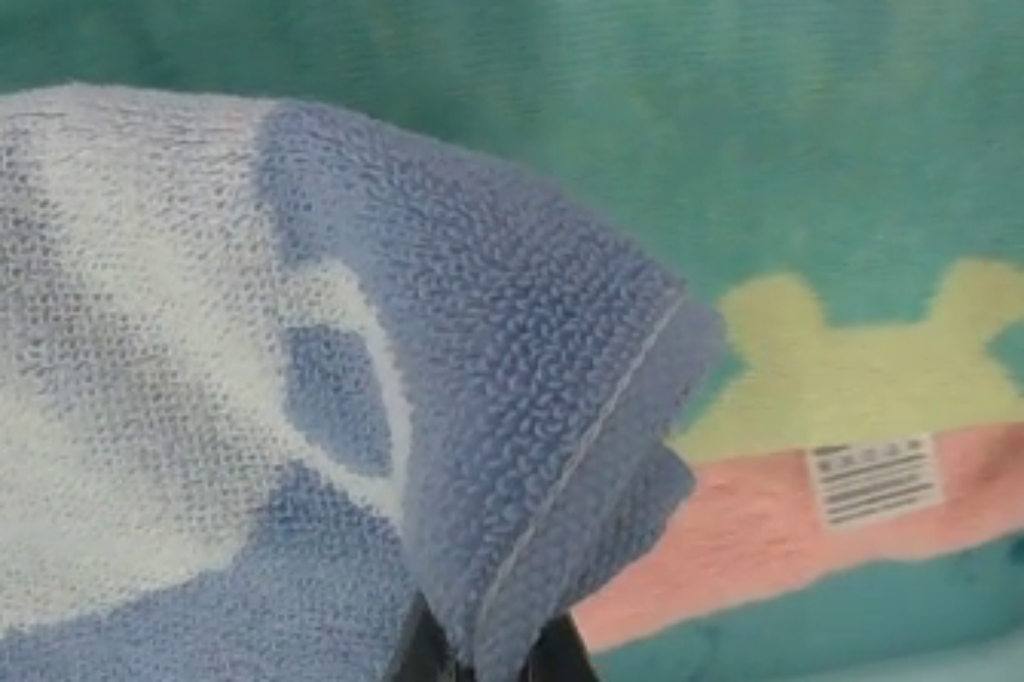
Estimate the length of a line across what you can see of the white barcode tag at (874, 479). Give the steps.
Physical span ≈ 2.8 cm
Edge pixels: (816, 491), (936, 467)
Apparent span = √((936 − 816)² + (491 − 467)²) = 122 px
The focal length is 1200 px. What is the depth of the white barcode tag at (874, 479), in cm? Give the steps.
Distance = focal length × physical span / apparent span = 1200 × 2.8 / 122 = 27.5 cm
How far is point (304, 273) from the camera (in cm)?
13.7
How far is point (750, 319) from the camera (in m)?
0.236
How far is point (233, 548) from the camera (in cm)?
16.1
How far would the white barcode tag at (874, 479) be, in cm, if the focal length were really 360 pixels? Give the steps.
Distance = focal length × physical span / apparent span = 360 × 2.8 / 122 = 8.3 cm
